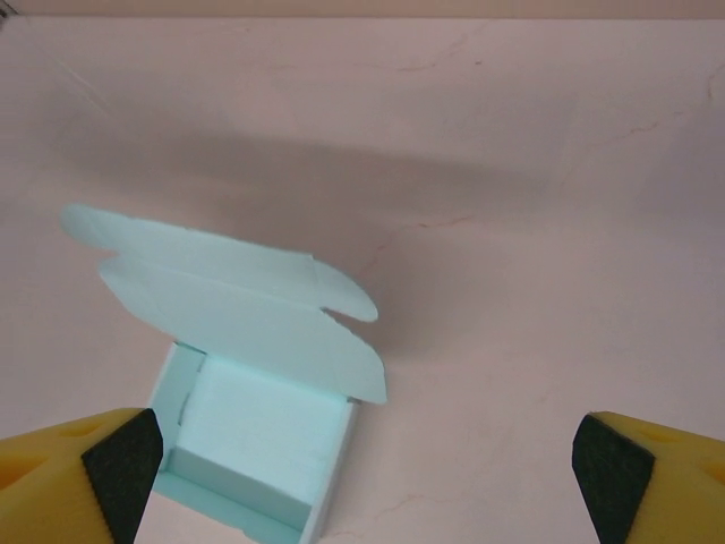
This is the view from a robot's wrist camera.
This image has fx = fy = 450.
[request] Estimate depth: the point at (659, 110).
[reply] 364 mm
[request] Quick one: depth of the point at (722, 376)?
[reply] 295 mm
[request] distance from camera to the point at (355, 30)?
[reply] 470 mm
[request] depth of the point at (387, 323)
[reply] 360 mm
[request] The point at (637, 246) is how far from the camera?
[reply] 334 mm
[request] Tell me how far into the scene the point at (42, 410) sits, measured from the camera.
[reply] 407 mm
